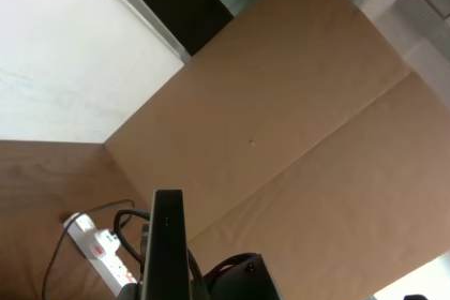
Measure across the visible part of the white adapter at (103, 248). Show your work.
True size: about 6.6 cm
Opposite edges: (89, 260), (117, 238)
Size in pixels = sqrt((117 - 89)^2 + (260 - 238)^2) = 36 px
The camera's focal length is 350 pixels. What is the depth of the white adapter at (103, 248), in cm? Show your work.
Depth = focal length * true size / size in pixels = 350 * 6.6 / 36 = 64.2 cm
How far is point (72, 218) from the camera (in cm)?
66.9
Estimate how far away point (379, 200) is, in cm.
88.1
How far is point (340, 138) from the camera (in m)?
0.895
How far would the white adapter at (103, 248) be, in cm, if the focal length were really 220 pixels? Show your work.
Depth = focal length * true size / size in pixels = 220 * 6.6 / 36 = 40.3 cm
